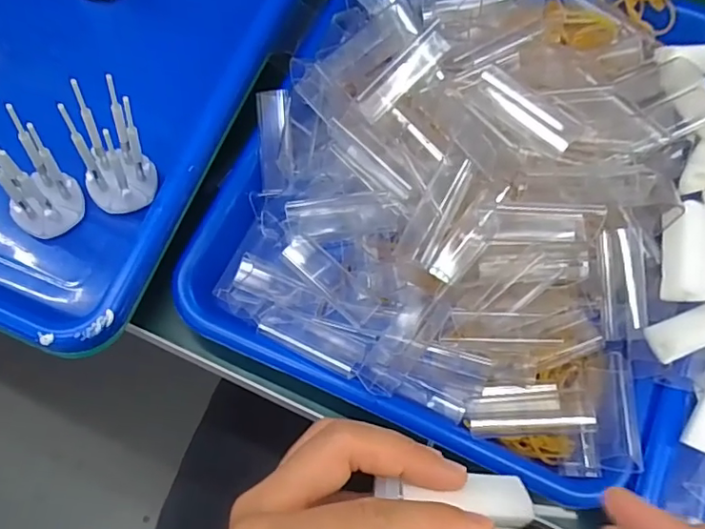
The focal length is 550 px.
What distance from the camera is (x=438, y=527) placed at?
0.188 m

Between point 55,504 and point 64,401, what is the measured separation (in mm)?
206

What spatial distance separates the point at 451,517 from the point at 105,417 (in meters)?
1.079

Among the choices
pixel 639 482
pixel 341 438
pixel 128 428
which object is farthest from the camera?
pixel 128 428

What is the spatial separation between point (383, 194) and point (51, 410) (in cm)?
97.5

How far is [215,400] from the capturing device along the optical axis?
0.494 metres

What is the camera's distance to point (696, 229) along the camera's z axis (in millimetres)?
286

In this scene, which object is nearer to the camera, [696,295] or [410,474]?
[410,474]

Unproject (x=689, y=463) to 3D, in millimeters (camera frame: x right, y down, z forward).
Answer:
(158, 97, 284)

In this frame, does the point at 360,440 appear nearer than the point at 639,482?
Yes

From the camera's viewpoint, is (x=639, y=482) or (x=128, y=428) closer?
(x=639, y=482)

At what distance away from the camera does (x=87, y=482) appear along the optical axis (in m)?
1.041

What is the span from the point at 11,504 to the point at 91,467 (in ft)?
0.530

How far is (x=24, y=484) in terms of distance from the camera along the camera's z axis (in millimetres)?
955

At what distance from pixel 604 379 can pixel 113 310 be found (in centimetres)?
24.5

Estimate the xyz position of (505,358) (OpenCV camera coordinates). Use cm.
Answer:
(7.9, 5.2, 31.0)

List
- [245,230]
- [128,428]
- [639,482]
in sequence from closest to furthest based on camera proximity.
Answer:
1. [639,482]
2. [245,230]
3. [128,428]

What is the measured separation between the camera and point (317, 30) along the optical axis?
14.29 inches

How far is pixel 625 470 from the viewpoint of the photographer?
27.9 cm

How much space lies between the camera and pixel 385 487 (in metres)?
0.208

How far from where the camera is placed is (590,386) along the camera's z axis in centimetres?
29.0

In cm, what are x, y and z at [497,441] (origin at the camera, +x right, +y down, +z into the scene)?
(7.3, 9.4, 29.7)

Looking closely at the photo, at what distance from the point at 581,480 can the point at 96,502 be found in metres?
1.073
